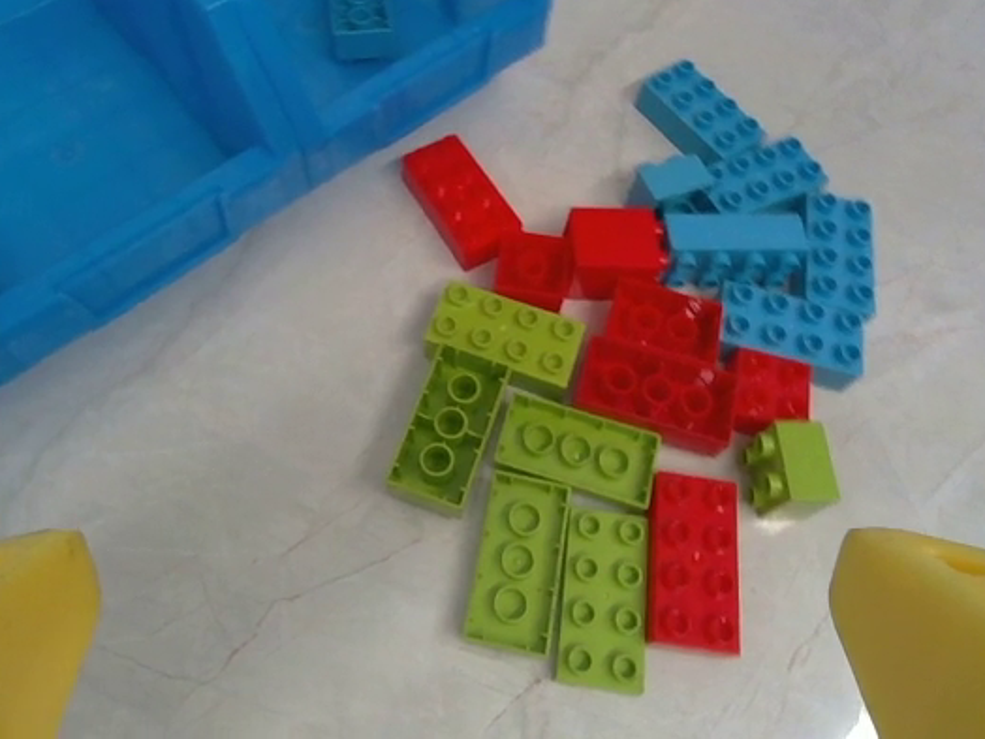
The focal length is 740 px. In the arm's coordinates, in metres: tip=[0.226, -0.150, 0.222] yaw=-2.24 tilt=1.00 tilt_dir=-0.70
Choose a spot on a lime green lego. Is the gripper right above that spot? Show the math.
Lime green lego: at (515, 587)
Where the gripper would land: (434, 676)
Gap right in the picture ~ 0.030 m
Gap up in the picture ~ 0.029 m
Picture right, in the arm's axes = (cos(yaw), sin(yaw)) = (cos(-2.24), sin(-2.24)) = (-0.620, -0.784)
Picture up, in the arm's axes = (-sin(yaw), cos(yaw)) = (0.784, -0.620)
Move = gap right * picture right + gap up * picture up = 0.030 * (-0.620, -0.784) + 0.029 * (0.784, -0.620) = (0.004, -0.041) m
Target = tip + move = (0.226, -0.150) + (0.004, -0.041) = (0.230, -0.191) m
Length of the move = sqrt(0.004**2 + (-0.041)**2) = 0.041 m
Lined up (within 0.02 m)? 0.041 >= 0.02, so no
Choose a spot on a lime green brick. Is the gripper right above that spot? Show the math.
Lime green brick: at (536, 343)
Where the gripper would land: (434, 676)
Gap right in the picture ~ 0.042 m
Gap up in the picture ~ 0.126 m
Picture right, in the arm's axes = (cos(yaw), sin(yaw)) = (cos(-2.24), sin(-2.24)) = (-0.620, -0.784)
Picture up, in the arm's axes = (-sin(yaw), cos(yaw)) = (0.784, -0.620)
Move = gap right * picture right + gap up * picture up = 0.042 * (-0.620, -0.784) + 0.126 * (0.784, -0.620) = (0.073, -0.111) m
Target = tip + move = (0.226, -0.150) + (0.073, -0.111) = (0.299, -0.261) m
Length of the move = sqrt(0.073**2 + (-0.111)**2) = 0.133 m
Lined up (within 0.02 m)? 0.133 >= 0.02, so no
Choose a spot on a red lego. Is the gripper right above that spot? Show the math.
Red lego: at (450, 183)
Where the gripper would land: (434, 676)
Gap right in the picture ~ 0.005 m
Gap up in the picture ~ 0.210 m
Picture right, in the arm's axes = (cos(yaw), sin(yaw)) = (cos(-2.24), sin(-2.24)) = (-0.620, -0.784)
Picture up, in the arm's axes = (-sin(yaw), cos(yaw)) = (0.784, -0.620)
Move = gap right * picture right + gap up * picture up = 0.005 * (-0.620, -0.784) + 0.210 * (0.784, -0.620) = (0.162, -0.134) m
Target = tip + move = (0.226, -0.150) + (0.162, -0.134) = (0.388, -0.284) m
Length of the move = sqrt(0.162**2 + (-0.134)**2) = 0.210 m
Lined up (within 0.02 m)? 0.210 >= 0.02, so no
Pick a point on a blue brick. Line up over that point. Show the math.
Blue brick: at (703, 123)
Where the gripper would land: (434, 676)
Gap right in the picture ~ 0.134 m
Gap up in the picture ~ 0.250 m
Picture right, in the arm's axes = (cos(yaw), sin(yaw)) = (cos(-2.24), sin(-2.24)) = (-0.620, -0.784)
Picture up, in the arm's axes = (-sin(yaw), cos(yaw)) = (0.784, -0.620)
Move = gap right * picture right + gap up * picture up = 0.134 * (-0.620, -0.784) + 0.250 * (0.784, -0.620) = (0.113, -0.260) m
Target = tip + move = (0.226, -0.150) + (0.113, -0.260) = (0.339, -0.410) m
Length of the move = sqrt(0.113**2 + (-0.260)**2) = 0.283 m
Lined up before the move (within 0.02 m)? 0.283 >= 0.02, so no
